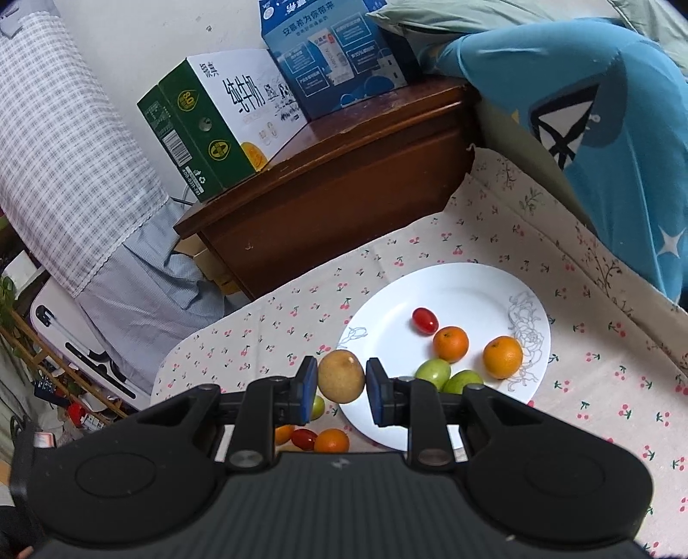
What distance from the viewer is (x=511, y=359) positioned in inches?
8.33

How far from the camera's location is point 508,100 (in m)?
0.242

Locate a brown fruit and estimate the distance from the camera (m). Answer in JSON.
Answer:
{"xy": [341, 375], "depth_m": 0.138}

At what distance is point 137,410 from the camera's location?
0.847m

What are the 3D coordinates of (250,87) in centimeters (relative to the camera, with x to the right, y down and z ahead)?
(-14.8, -33.4, 44.1)

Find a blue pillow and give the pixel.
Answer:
(602, 128)

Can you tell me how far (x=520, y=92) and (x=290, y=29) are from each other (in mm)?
494

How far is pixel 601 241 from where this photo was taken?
17.8 centimetres

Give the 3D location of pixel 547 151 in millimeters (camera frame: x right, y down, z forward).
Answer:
(179, -119, 216)

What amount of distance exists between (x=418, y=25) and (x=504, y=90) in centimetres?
23.0

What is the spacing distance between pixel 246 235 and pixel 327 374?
15.71 inches

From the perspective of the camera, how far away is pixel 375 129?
1.208 ft

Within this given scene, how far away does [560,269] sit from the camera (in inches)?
9.94

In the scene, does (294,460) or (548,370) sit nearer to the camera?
(294,460)

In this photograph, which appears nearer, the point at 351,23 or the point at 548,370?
the point at 548,370

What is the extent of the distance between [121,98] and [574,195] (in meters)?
1.047

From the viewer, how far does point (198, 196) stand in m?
0.442

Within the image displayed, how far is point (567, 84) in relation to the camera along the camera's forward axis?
0.466 feet

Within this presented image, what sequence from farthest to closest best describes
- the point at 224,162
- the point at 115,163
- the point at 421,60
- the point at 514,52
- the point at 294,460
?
the point at 115,163 → the point at 421,60 → the point at 224,162 → the point at 514,52 → the point at 294,460
